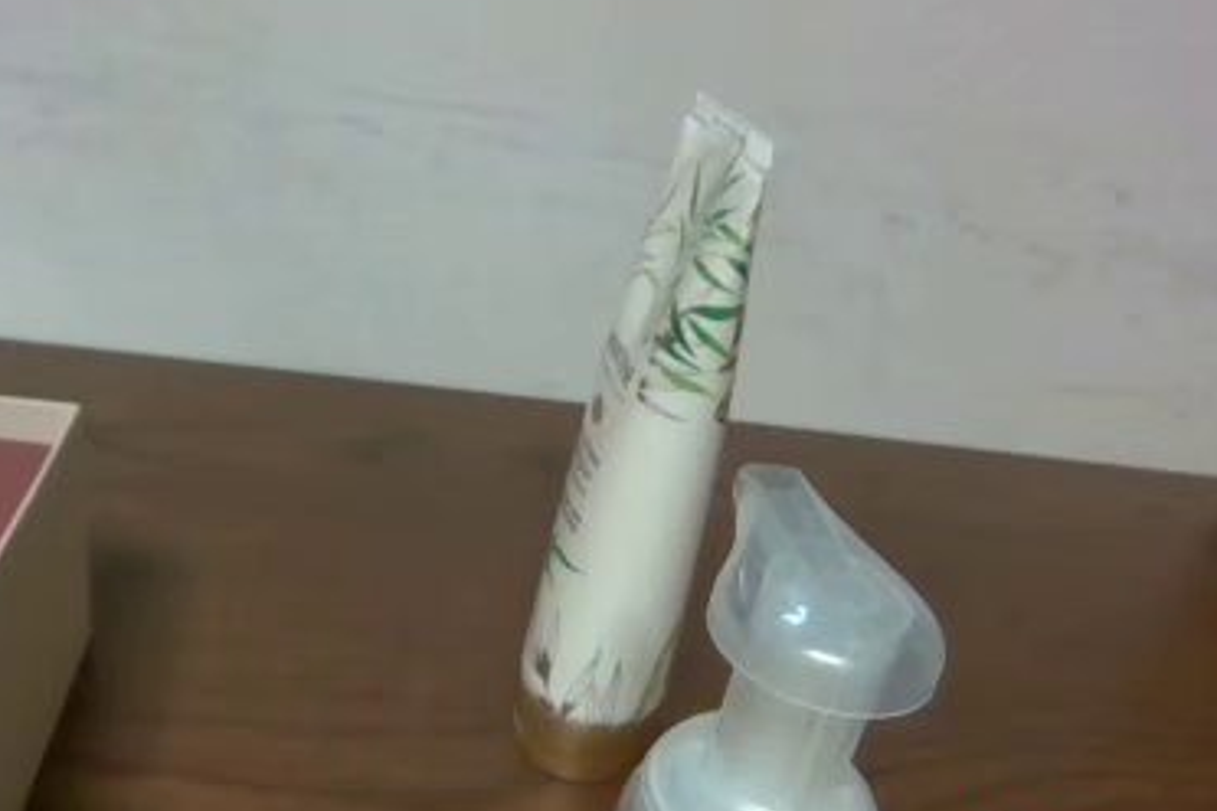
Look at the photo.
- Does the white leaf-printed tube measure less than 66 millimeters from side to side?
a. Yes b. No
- a
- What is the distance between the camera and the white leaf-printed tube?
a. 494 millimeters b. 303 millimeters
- b
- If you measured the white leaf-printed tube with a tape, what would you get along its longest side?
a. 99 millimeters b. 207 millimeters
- b
